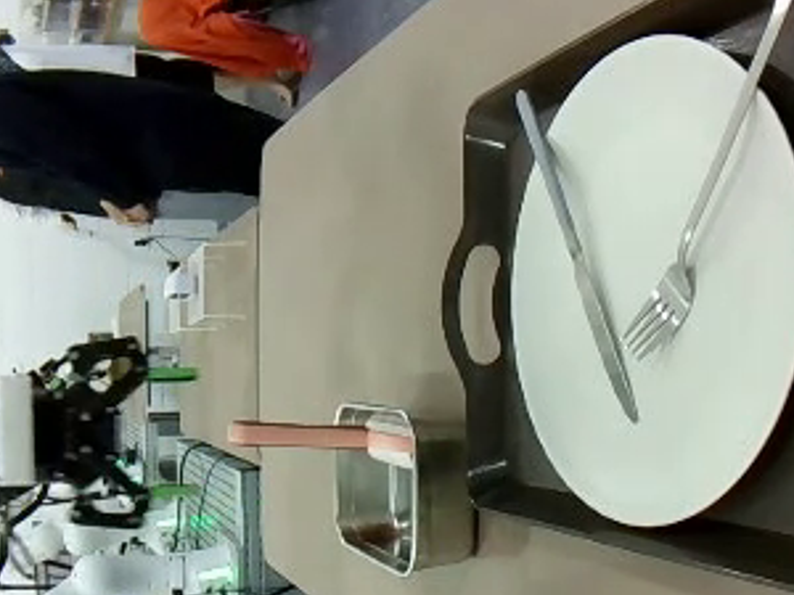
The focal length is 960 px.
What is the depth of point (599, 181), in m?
0.54
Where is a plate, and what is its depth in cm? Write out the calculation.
Location: (684, 368)
Edges: (661, 35), (661, 524)
Size in pixels = 524 - 35 = 489 px
Actual size ≈ 25.4 cm
Depth = focal length × actual size / size in pixels = 960 × 25.4 / 489 = 49.9 cm
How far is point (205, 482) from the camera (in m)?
2.70
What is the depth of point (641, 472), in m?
0.51
